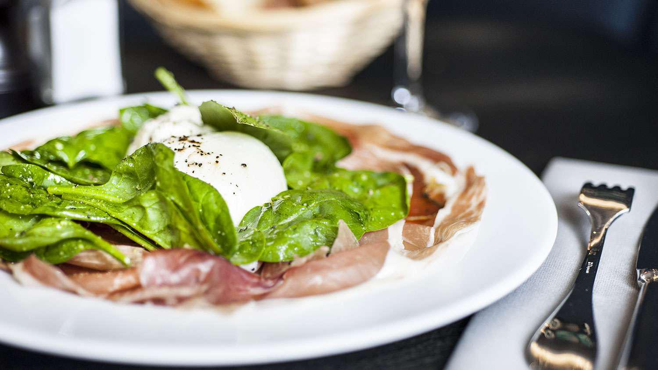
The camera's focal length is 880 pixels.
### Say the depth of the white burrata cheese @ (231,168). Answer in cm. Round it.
45 cm

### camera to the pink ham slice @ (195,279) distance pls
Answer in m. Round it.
0.36 m

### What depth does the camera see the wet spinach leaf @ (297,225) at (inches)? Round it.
16 in

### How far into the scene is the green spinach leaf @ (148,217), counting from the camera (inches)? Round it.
16 in

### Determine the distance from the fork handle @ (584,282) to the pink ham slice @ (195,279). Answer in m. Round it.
0.17 m

